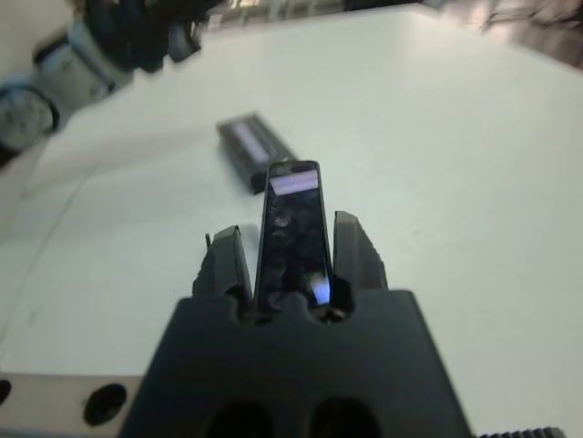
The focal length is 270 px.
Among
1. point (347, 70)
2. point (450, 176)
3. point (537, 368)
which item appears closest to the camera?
point (537, 368)

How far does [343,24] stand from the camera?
0.64 meters

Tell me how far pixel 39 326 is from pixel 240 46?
1.998 ft

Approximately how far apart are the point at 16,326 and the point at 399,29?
0.77 m

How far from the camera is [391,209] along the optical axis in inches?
9.65

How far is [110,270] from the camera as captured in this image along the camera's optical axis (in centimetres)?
21.6

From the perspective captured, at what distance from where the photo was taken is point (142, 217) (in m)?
0.25

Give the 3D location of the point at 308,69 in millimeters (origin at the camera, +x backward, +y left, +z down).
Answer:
(-474, -12, -288)

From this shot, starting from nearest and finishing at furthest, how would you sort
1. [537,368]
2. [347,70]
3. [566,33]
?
1. [537,368]
2. [347,70]
3. [566,33]

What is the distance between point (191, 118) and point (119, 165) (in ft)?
0.40

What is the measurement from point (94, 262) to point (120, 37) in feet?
0.61

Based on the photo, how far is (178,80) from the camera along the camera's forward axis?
0.47 m

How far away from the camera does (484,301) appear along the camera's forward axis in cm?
18.5

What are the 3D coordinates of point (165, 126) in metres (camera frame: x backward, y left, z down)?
(-0.365, 0.184, -0.146)

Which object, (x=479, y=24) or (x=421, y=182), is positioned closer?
(x=421, y=182)

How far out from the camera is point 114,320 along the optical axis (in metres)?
0.19

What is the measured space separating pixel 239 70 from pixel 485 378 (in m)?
0.55

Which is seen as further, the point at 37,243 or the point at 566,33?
the point at 566,33

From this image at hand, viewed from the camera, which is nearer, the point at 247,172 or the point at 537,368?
the point at 537,368

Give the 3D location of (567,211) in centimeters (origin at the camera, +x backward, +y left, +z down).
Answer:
(-23.1, -23.2, -2.0)

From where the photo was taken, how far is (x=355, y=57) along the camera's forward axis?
1.631 ft

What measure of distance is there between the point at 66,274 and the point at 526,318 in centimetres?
33.9

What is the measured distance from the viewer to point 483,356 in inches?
6.40
